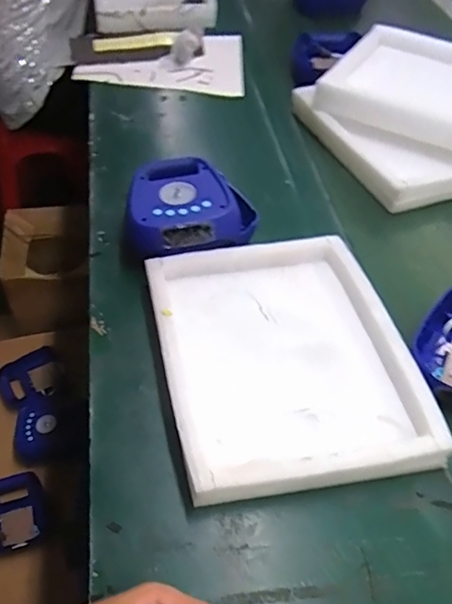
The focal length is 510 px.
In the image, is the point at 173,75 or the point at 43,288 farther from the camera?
the point at 43,288

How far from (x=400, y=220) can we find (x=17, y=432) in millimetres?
954

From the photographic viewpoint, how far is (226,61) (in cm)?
126.3

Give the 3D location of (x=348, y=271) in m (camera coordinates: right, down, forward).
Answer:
(0.162, -0.036, 0.726)

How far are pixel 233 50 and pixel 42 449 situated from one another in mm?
1046

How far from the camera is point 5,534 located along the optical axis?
101.0cm

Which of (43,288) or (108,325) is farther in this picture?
(43,288)

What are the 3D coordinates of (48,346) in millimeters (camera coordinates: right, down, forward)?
(-509, 128, 1401)

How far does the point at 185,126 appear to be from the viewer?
3.557 feet

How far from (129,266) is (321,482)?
0.405 metres

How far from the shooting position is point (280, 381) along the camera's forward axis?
2.065 ft

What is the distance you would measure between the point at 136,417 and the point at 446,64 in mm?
949

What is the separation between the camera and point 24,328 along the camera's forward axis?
56.98 inches

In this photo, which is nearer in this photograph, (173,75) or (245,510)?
(245,510)

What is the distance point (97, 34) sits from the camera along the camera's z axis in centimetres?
131.1

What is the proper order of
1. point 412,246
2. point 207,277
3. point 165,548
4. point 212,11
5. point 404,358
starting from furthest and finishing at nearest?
point 212,11 > point 412,246 > point 207,277 > point 404,358 > point 165,548

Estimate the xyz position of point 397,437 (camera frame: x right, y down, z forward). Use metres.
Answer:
(0.187, 0.151, 0.564)

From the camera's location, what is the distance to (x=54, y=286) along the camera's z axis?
1.426 metres

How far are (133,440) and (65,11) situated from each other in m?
1.423

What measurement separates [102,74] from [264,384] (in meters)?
0.908

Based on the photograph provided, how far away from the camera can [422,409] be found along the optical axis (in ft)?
1.891

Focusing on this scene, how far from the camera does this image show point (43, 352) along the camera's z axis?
54.39 inches

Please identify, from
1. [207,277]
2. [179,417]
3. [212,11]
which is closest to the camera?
[179,417]
